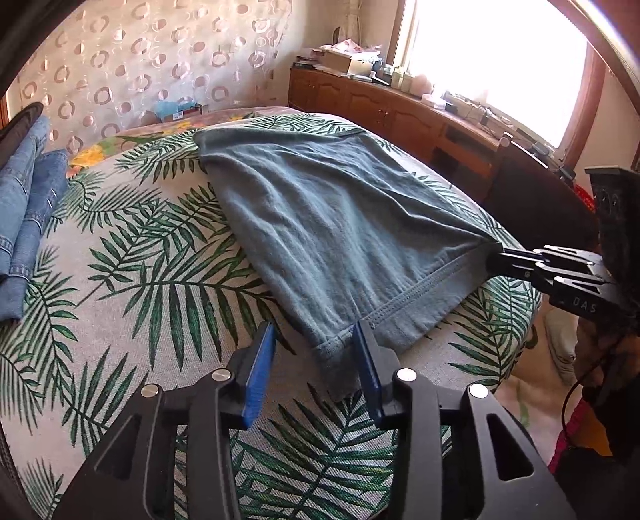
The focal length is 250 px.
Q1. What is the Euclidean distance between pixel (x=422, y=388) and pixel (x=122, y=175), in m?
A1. 0.329 m

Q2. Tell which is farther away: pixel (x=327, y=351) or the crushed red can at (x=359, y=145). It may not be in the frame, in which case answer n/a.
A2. n/a

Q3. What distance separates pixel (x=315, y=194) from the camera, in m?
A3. 0.192 m

